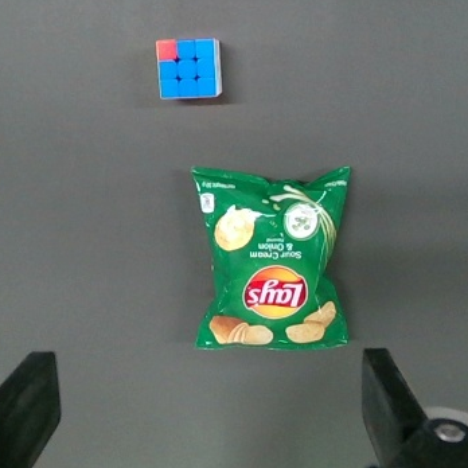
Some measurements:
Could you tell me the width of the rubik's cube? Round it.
~6 cm.
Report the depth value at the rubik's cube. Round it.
~50 cm.
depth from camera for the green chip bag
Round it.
~53 cm.
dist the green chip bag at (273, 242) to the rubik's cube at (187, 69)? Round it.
~19 cm.
